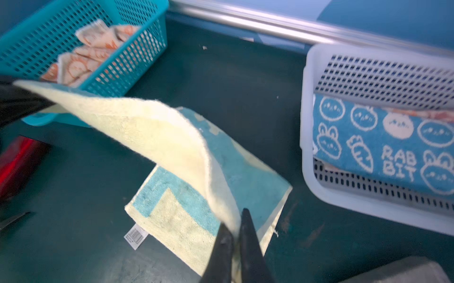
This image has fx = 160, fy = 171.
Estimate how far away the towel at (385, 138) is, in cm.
29.0
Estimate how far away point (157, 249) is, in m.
0.271
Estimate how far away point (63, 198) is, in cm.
30.6
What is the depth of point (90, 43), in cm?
41.6
